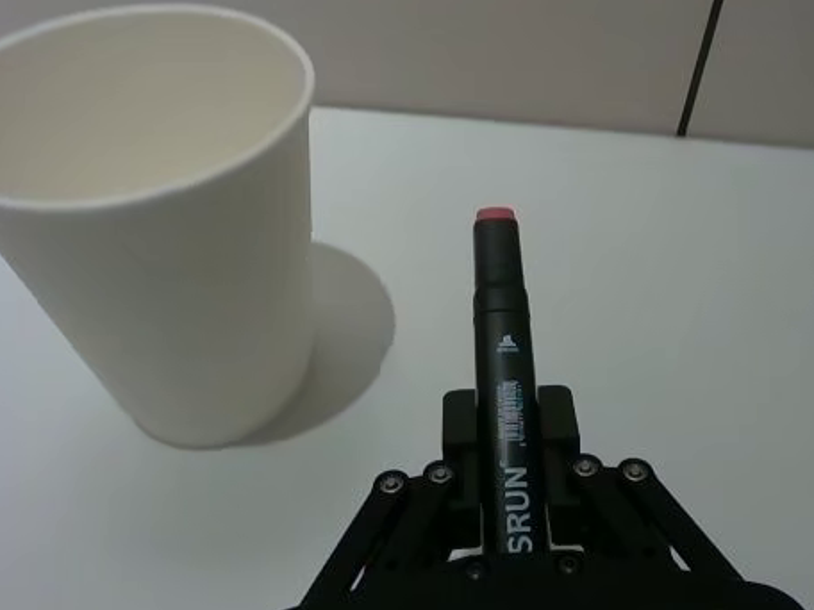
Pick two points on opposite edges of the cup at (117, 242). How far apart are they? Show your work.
True size: about 10.8 cm
Edges: (116, 399), (119, 7)
Size in pixels = sqrt((119 - 116)^2 + (399 - 7)^2) = 392 px
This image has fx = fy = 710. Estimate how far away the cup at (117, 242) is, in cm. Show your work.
Depth = focal length * true size / size in pixels = 710 * 10.8 / 392 = 19.6 cm
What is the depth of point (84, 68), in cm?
18.7
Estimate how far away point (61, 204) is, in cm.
12.8
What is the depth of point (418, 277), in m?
0.270
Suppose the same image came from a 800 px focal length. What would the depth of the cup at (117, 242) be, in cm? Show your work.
Depth = focal length * true size / size in pixels = 800 * 10.8 / 392 = 22.0 cm
